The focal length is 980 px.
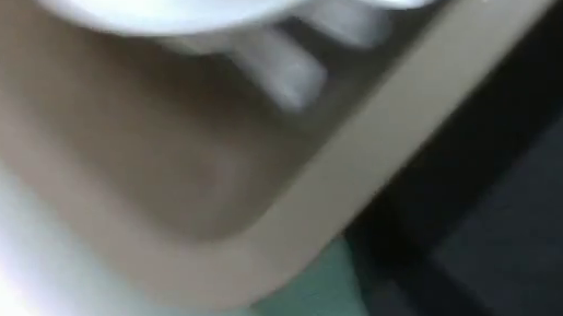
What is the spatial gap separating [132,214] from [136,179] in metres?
0.015

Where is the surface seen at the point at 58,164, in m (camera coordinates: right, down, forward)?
(-0.049, 0.001, 0.231)

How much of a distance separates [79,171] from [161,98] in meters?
0.051

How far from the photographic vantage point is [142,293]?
228 millimetres

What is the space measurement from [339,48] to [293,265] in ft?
0.293

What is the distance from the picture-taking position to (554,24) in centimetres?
28.1

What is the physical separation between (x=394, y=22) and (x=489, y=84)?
0.043 m

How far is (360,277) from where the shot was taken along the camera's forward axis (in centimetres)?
30.5

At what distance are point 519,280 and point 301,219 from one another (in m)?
0.108

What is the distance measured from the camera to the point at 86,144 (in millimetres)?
241

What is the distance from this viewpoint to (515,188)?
11.45 inches

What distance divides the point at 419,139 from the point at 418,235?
10.3cm

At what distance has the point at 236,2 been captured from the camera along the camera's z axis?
0.233 metres

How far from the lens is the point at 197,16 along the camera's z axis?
9.27 inches

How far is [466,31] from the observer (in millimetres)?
196

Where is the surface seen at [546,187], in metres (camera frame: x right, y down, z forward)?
(0.078, 0.009, 0.288)

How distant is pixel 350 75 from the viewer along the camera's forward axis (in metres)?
0.282

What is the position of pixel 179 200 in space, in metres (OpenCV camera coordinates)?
(-0.024, 0.010, 0.248)
